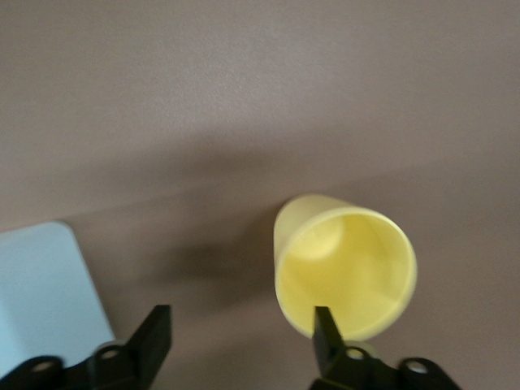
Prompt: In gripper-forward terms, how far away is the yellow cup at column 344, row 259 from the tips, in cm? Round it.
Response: 7

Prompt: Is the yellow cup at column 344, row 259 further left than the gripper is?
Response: no

